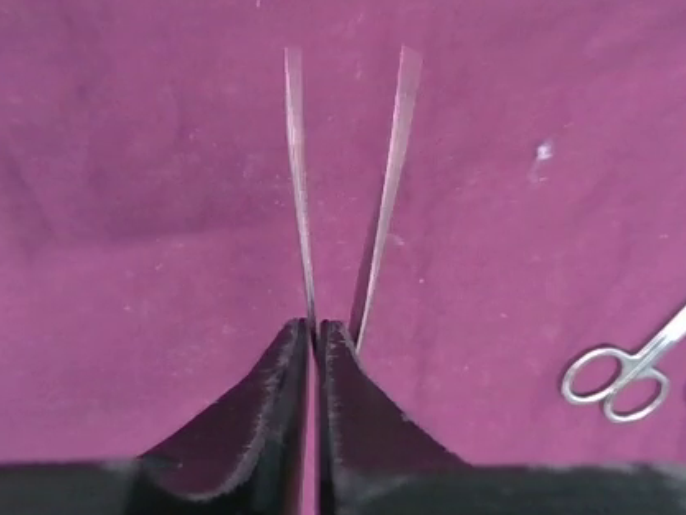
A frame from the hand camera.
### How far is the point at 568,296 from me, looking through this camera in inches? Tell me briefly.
Approximately 8.7 inches.

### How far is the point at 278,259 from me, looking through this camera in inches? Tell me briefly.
Approximately 7.5 inches.

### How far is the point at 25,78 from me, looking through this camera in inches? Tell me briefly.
Approximately 5.8 inches.

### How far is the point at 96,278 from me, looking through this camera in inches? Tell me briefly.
Approximately 7.1 inches.

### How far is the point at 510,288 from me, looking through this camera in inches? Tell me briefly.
Approximately 8.5 inches.

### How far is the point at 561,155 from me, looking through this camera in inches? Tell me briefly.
Approximately 7.4 inches.

